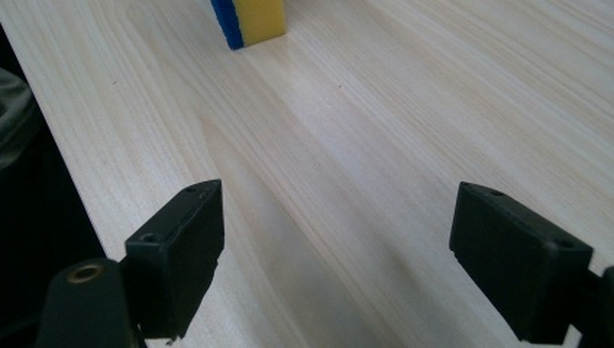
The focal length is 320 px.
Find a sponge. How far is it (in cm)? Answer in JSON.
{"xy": [249, 18], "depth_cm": 16.5}
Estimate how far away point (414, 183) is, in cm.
14.2
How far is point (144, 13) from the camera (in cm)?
19.4
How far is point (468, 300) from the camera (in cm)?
12.2
